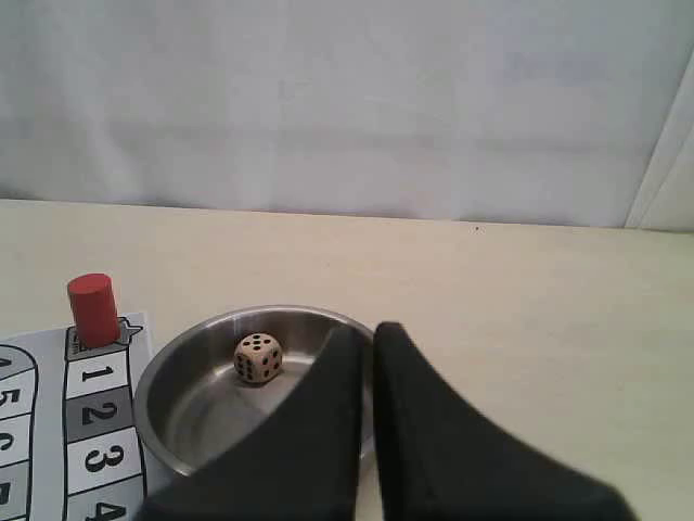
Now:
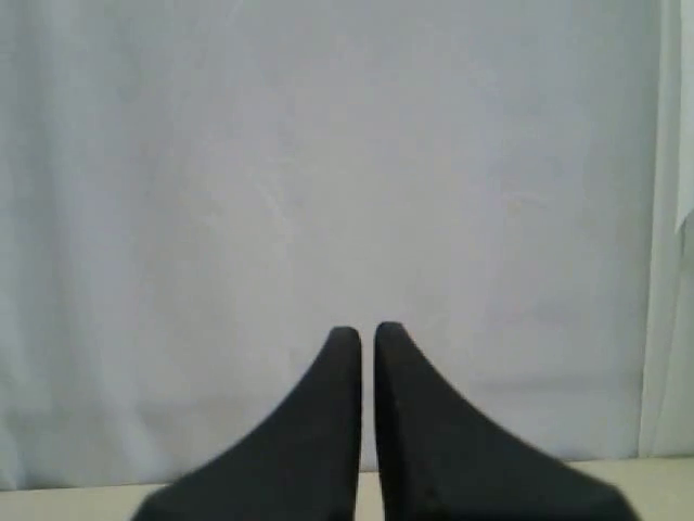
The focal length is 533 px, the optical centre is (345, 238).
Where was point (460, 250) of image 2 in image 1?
out of view
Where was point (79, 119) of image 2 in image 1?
out of view
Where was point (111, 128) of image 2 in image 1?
out of view
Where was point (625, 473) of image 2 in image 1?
[609, 242]
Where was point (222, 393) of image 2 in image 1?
[204, 122]
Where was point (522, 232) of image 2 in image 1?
out of view
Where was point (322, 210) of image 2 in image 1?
out of view
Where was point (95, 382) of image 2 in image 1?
[63, 93]
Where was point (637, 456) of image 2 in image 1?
[624, 229]
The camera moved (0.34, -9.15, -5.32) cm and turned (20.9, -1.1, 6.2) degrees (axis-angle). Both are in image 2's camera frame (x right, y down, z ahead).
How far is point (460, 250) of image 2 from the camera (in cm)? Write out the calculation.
Match in image 1: out of view, so can't triangulate
Depth by eye ≈ 71.3 cm
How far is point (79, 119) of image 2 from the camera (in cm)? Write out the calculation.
Match in image 1: out of view, so can't triangulate
Depth by eye ≈ 71.2 cm
